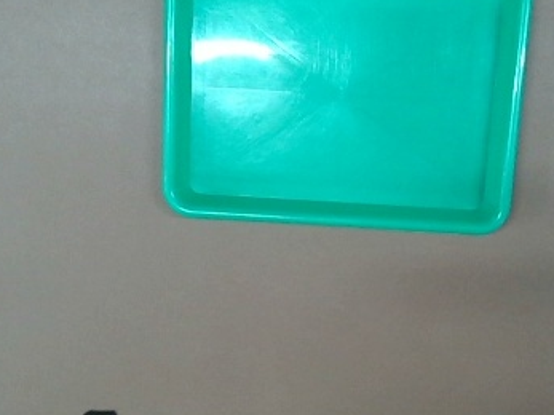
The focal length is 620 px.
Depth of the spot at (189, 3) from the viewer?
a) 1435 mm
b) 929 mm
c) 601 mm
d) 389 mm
c) 601 mm
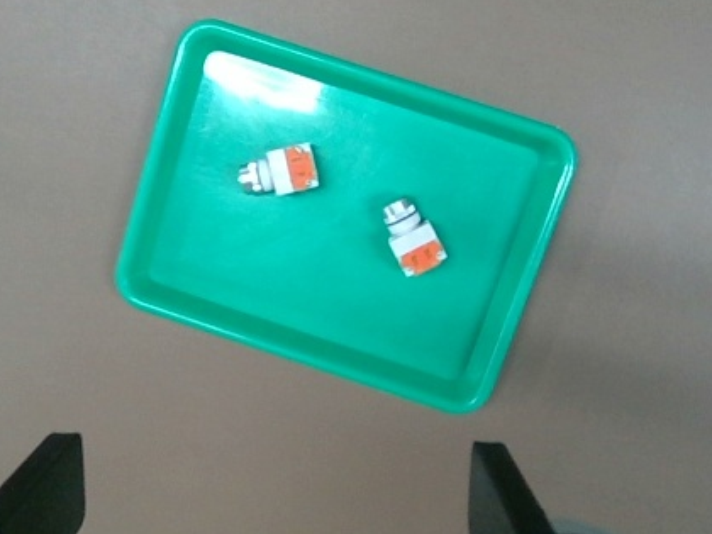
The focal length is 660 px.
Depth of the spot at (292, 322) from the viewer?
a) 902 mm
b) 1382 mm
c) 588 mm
c) 588 mm
